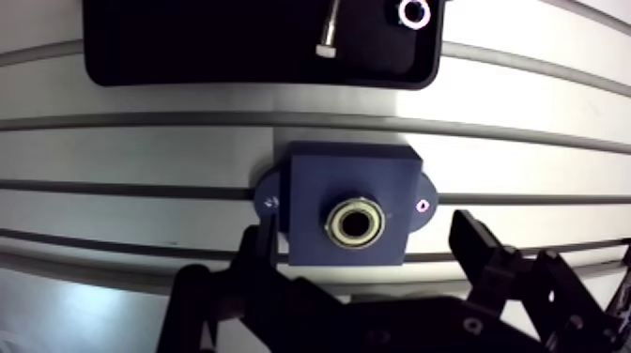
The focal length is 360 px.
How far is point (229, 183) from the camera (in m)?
0.226
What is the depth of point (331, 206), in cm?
20.6
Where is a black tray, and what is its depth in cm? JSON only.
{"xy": [167, 40], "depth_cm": 17.6}
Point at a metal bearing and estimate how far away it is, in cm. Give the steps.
Position in the image: (356, 220)
Opposite edges: (326, 222), (384, 222)
Apparent span = 384 − 326 = 58 px
Real span ≈ 3.4 cm
Distance = focal length × real span / apparent span = 360 × 3.4 / 58 = 21.1 cm
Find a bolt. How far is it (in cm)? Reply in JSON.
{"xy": [325, 49], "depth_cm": 17.2}
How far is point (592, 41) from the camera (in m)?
0.183
